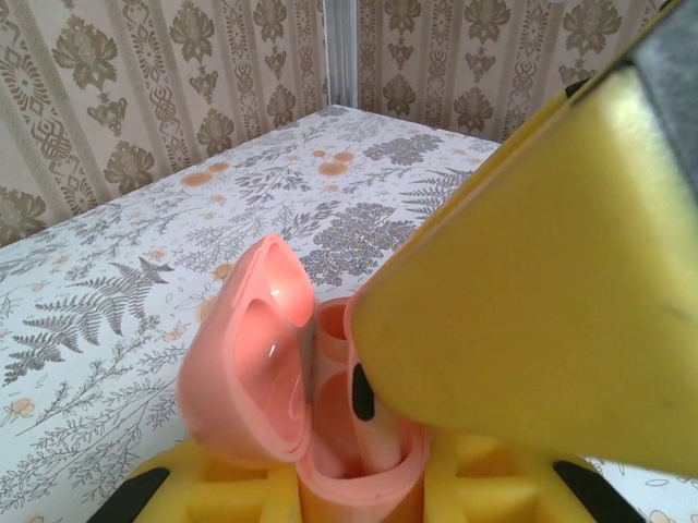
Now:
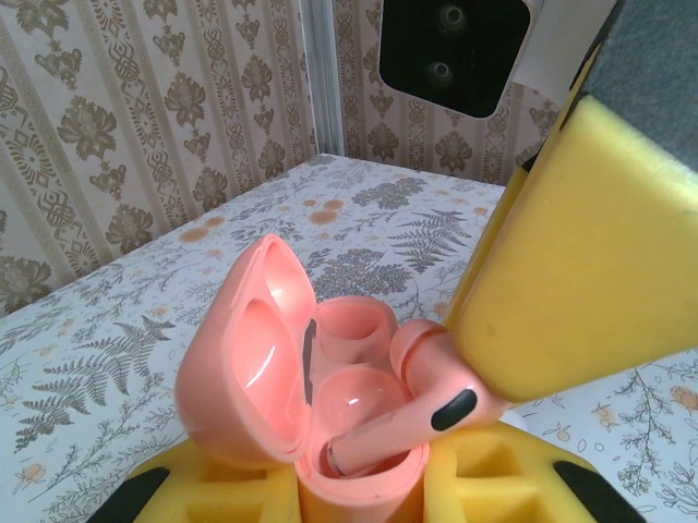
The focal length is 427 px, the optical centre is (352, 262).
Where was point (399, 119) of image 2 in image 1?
[418, 71]
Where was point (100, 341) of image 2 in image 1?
[95, 280]
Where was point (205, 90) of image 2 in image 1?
[214, 24]
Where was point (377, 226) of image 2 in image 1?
[389, 181]
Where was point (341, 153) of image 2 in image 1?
[354, 105]
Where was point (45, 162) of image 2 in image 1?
[39, 87]
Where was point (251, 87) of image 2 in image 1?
[263, 25]
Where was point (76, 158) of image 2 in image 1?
[73, 86]
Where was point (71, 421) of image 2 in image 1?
[62, 358]
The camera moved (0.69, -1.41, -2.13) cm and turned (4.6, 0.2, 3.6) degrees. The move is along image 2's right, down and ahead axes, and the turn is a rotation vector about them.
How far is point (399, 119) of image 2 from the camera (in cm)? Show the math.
Match in image 1: (418, 71)
Lens distortion: small
Corrected for the turn = (418, 71) rotated by (-4.6, -0.2, -3.6) degrees = (404, 107)
Disparity in y = 107 - 119 = -12 px
Pixels from centre = 107 - 262 = -155 px
Depth = (focal length × move down - pixels from centre × move ahead) / disparity = (427 × (-1.41) - (-155) × (-2.13)) / (-12) = (-602.07 - 330.15) / (-12) = -932.22 / (-12) = 77.7 cm
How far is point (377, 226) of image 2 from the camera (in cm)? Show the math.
Match in image 1: (389, 181)
Lens distortion: small
Corrected for the turn = (389, 181) rotated by (-4.6, -0.2, -3.6) degrees = (383, 214)
Disparity in y = 214 - 226 = -12 px
Pixels from centre = 214 - 262 = -48 px
Depth = (focal length × move down - pixels from centre × move ahead) / disparity = (427 × (-1.41) - (-48) × (-2.13)) / (-12) = (-602.07 - 102.24) / (-12) = -704.31 / (-12) = 58.7 cm
